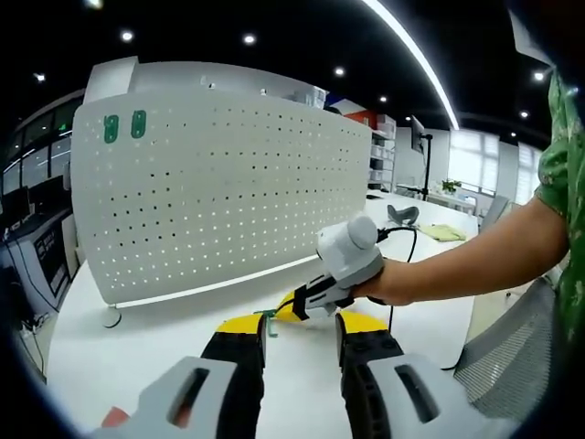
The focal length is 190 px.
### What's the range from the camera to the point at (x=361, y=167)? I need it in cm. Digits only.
52.2

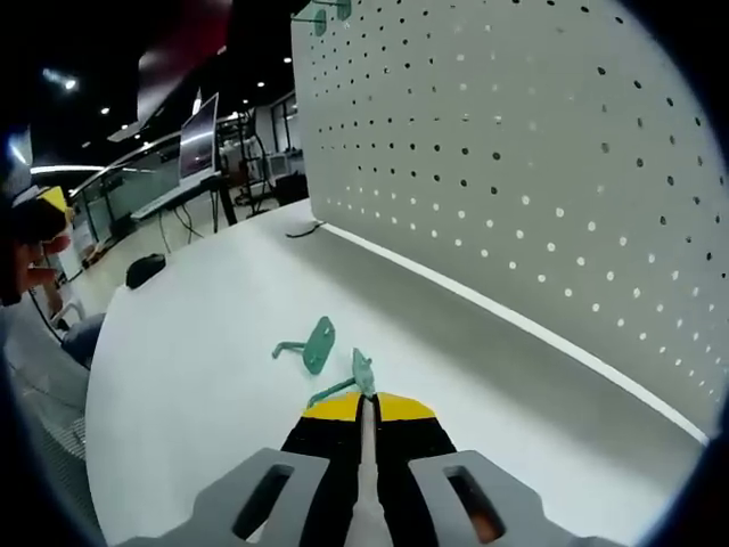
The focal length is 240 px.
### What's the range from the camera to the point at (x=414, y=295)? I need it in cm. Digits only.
21.8

